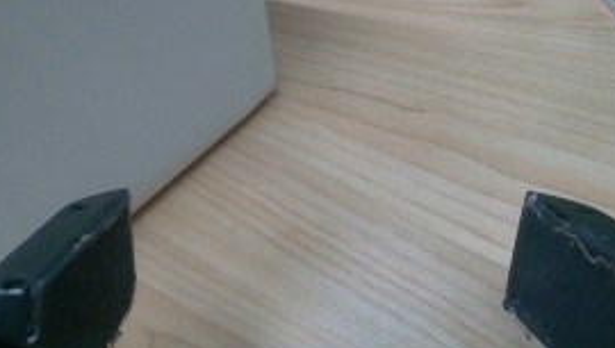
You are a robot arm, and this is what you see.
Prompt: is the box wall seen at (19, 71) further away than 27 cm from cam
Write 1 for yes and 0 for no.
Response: 0

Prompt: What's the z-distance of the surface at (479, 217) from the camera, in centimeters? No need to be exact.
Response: It's roughly 16 cm from the lens.

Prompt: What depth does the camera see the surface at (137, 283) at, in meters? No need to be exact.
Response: The camera is 0.16 m from the surface at (137, 283).

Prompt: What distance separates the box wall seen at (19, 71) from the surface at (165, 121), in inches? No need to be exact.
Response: About 2 in.

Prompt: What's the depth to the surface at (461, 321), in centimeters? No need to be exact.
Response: 13 cm.

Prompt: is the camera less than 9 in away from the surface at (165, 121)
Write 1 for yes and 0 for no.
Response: 1

